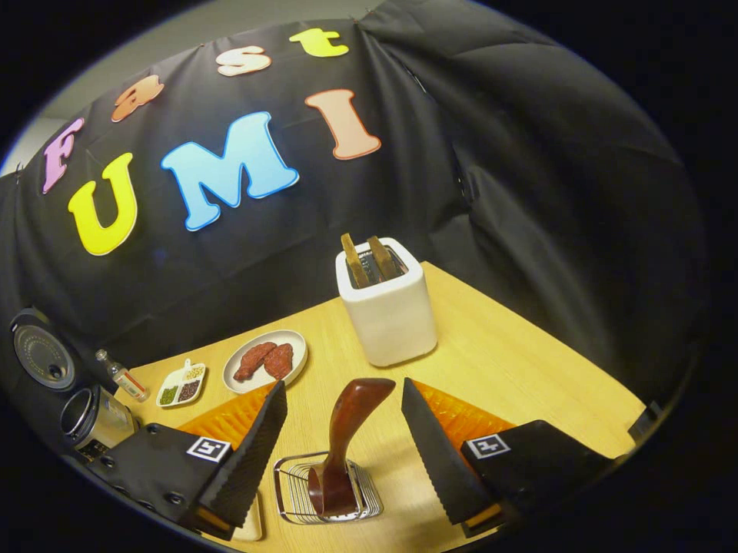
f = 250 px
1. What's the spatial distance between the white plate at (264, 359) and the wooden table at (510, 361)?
47.2 centimeters
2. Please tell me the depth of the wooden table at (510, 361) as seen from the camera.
29.8 centimeters
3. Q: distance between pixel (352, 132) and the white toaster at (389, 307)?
67.5 centimeters
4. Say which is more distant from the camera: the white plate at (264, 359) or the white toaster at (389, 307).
the white plate
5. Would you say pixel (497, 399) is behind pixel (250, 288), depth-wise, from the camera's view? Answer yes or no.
no
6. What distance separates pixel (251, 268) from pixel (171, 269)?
26.5 centimeters
